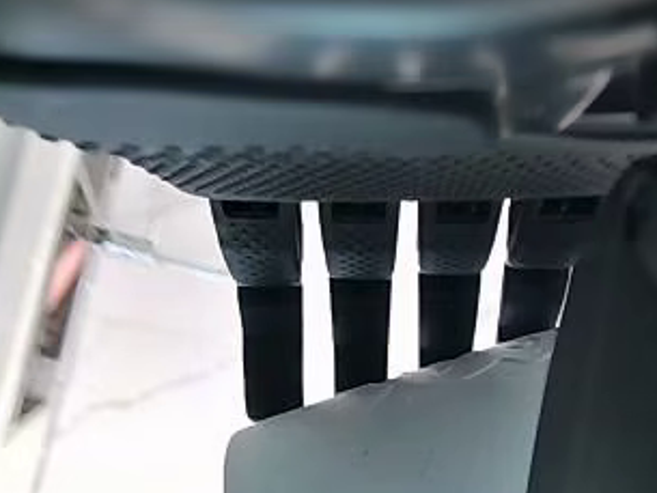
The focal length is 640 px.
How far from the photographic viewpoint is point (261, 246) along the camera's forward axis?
12.6cm

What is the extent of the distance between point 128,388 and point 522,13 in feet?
4.356

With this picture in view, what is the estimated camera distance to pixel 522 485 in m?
0.093

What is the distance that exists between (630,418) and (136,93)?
51mm

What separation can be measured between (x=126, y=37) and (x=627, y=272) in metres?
0.044

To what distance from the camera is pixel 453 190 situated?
3.46 inches

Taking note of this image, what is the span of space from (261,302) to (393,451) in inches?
1.80

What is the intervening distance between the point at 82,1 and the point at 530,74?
0.035 metres

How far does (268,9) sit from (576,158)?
0.034 metres

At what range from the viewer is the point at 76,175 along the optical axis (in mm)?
794

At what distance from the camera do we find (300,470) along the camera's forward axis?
10.7 centimetres

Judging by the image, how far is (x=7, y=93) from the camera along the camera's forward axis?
0.065m

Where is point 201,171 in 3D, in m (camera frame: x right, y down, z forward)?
(-0.016, -0.009, 0.085)

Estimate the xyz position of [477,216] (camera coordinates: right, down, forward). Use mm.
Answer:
(27, -5, 120)

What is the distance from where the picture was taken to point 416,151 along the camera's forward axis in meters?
0.069

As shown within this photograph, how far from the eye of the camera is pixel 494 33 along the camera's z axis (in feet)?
0.172

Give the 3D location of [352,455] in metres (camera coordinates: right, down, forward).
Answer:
(0.004, 0.035, 0.105)

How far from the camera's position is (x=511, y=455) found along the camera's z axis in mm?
98
